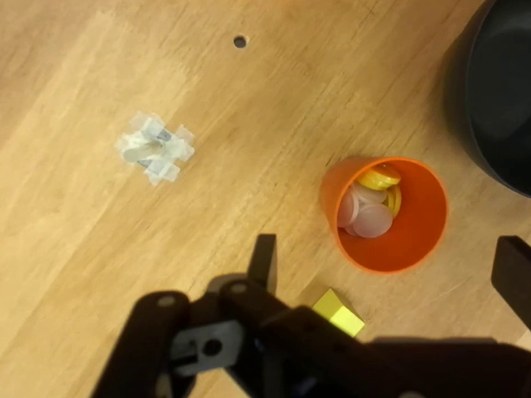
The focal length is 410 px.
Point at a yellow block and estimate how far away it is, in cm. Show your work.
Pixel: (329, 307)
Endpoints: (321, 298), (357, 332)
Size in the image = sqrt((357 - 321)^2 + (332 - 298)^2) = 50 px
True size: about 4.1 cm
Depth = focal length * true size / size in the image = 410 * 4.1 / 50 = 33.6 cm
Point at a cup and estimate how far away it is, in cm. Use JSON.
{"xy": [388, 253], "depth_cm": 28.5}
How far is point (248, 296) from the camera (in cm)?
11.2
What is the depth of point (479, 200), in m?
0.363
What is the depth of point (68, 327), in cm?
31.9
